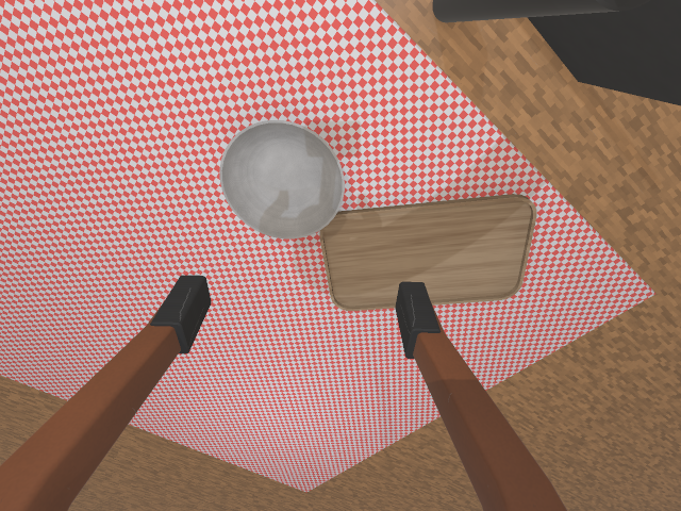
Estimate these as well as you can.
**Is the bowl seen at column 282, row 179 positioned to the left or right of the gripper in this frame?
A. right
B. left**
B

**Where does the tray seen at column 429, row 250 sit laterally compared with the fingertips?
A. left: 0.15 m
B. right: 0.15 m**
B

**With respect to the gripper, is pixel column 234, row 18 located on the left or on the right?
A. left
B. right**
A

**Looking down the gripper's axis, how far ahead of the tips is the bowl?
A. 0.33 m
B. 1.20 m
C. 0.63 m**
A

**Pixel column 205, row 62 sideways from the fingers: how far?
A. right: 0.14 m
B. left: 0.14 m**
B

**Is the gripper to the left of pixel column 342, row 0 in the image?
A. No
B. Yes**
B

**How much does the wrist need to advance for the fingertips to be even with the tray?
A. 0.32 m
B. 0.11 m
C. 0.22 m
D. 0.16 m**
A

